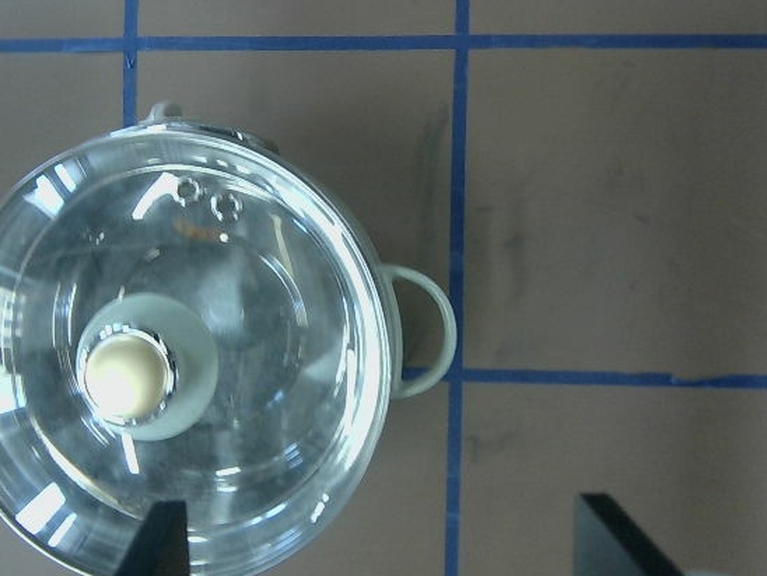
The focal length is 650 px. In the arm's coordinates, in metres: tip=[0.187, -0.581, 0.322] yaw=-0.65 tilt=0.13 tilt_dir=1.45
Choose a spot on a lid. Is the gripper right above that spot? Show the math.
Lid: at (167, 331)
Spot straight below the gripper: (375, 386)
Offset right in the image ≈ -0.096 m
Offset up in the image ≈ 0.035 m
Image right, in the arm's axes = (cos(yaw), sin(yaw)) = (cos(-0.65), sin(-0.65)) = (0.796, -0.605)
Image up, in the arm's axes = (-sin(yaw), cos(yaw)) = (0.605, 0.796)
Move = offset right × image right + offset up × image up = -0.096 × (0.796, -0.605) + 0.035 × (0.605, 0.796) = (-0.055, 0.086) m
New position = tip + move = (0.187, -0.581) + (-0.055, 0.086) = (0.132, -0.495) m
Distance to move = √((-0.055)² + 0.086²) = 0.102 m
Lined up (within 0.02 m)? 0.102 ≥ 0.02, so no
